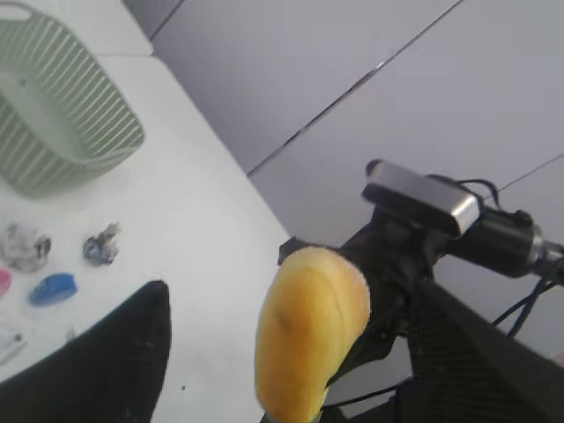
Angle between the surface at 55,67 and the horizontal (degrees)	80°
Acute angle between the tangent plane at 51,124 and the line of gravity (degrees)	89°
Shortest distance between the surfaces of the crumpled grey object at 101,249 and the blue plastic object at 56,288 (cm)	5.9 centimetres
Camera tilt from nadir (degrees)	62°
